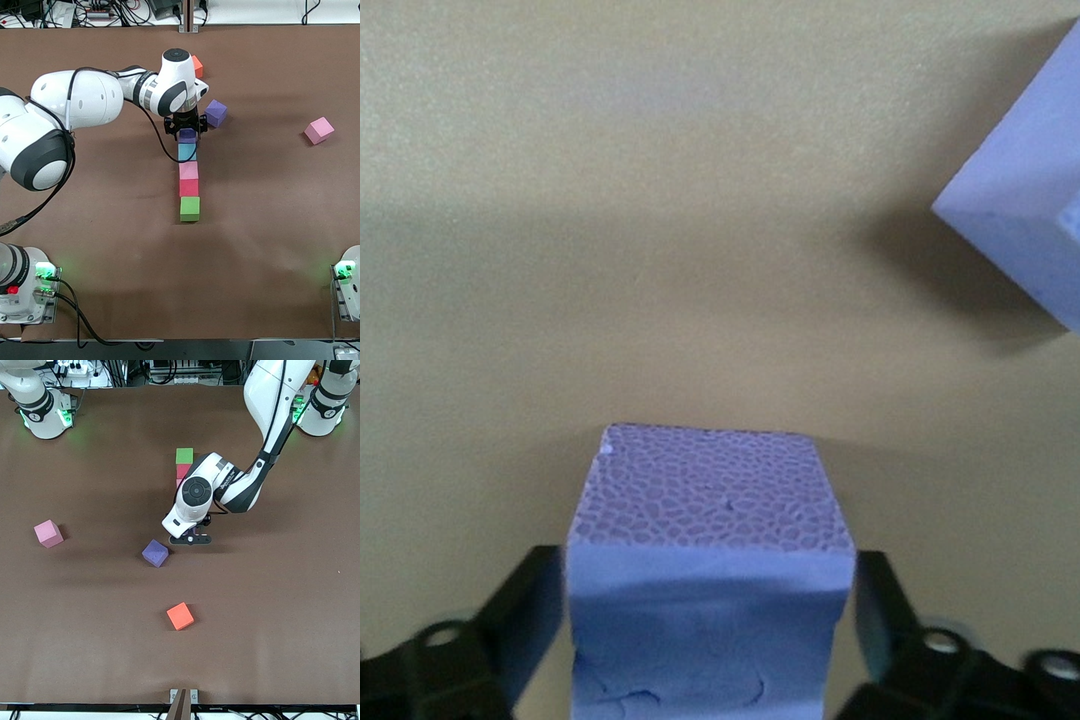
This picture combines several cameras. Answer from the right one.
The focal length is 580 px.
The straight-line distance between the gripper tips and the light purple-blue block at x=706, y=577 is 2.1 inches.
